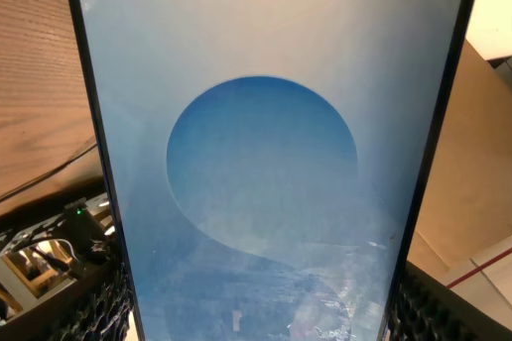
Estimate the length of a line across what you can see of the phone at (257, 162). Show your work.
Real size ≈ 7.8 cm
Edges: (103, 162), (430, 162)
Size in the image = 430 − 103 = 327 px
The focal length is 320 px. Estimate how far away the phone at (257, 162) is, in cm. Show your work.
Depth = focal length × real size ÷ size in the image = 320 × 7.8 ÷ 327 = 7.6 cm
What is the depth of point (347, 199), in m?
0.080
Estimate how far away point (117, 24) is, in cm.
6.7
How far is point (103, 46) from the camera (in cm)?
6.8
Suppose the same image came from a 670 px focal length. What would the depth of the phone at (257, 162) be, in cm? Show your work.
Depth = focal length × real size ÷ size in the image = 670 × 7.8 ÷ 327 = 16.0 cm
